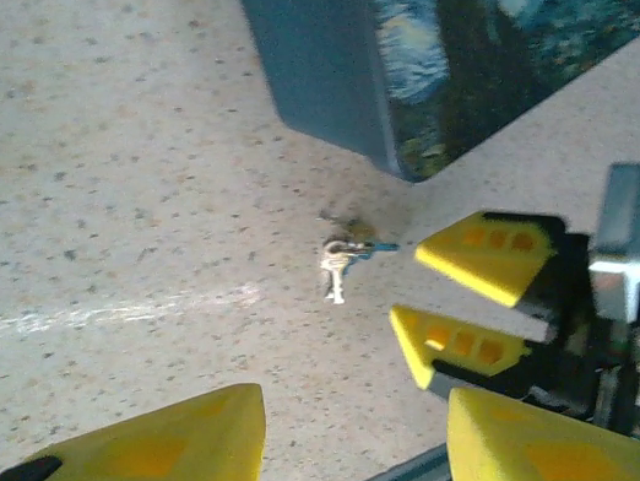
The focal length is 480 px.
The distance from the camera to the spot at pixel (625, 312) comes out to 5.6 inches.
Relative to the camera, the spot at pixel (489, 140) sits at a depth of 11.4 inches.
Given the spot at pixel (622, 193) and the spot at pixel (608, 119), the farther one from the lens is the spot at pixel (608, 119).
